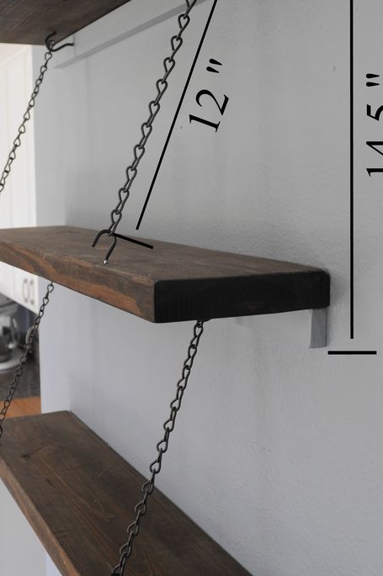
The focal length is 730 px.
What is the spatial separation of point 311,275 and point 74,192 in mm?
818

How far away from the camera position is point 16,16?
1.16 meters

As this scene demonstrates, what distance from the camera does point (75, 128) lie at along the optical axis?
1410 mm

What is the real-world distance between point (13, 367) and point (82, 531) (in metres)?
2.61

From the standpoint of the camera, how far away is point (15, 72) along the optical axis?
8.68ft

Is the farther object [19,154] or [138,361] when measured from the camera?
[19,154]

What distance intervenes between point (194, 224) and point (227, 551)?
0.43 meters

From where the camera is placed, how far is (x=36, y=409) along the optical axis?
286 centimetres

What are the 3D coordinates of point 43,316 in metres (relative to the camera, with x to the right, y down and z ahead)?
(-0.35, 0.07, 1.71)

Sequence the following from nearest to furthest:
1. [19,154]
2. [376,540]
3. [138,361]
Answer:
[376,540] < [138,361] < [19,154]

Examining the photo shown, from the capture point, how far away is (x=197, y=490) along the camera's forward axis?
3.32 feet

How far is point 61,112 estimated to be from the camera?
1482 mm

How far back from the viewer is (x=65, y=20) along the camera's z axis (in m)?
1.23

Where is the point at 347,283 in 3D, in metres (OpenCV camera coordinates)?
(0.15, 0.00, 0.71)

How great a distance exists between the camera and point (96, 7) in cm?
114

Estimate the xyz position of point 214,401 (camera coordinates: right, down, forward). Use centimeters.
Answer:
(3, 15, 96)

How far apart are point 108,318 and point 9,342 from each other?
2486 millimetres

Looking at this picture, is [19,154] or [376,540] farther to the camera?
[19,154]

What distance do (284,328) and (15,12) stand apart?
2.33 ft

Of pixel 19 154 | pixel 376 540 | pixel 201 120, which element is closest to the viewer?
pixel 376 540

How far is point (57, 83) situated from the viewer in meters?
1.50

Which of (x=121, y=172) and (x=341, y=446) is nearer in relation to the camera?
(x=341, y=446)

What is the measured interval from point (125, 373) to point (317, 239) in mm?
575
